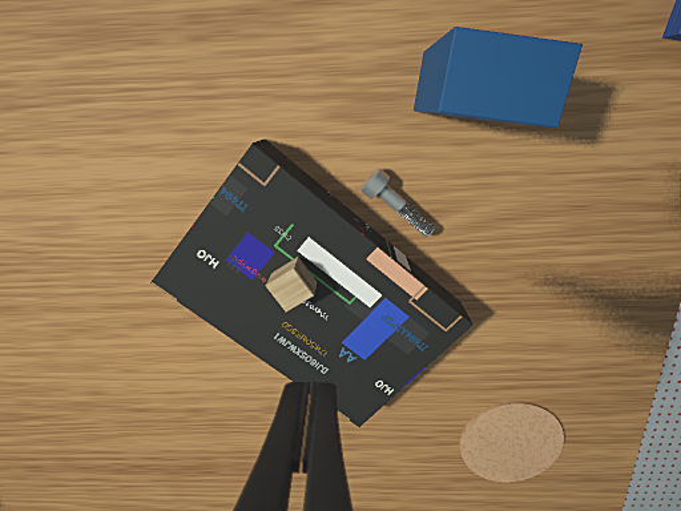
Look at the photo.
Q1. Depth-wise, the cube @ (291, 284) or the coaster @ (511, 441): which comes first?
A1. the cube

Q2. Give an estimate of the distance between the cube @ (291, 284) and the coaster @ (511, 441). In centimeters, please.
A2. 29.5cm

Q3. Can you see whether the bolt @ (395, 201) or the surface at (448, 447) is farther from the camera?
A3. the surface at (448, 447)

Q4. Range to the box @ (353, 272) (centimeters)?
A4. 30.5cm

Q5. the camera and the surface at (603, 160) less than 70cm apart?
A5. yes

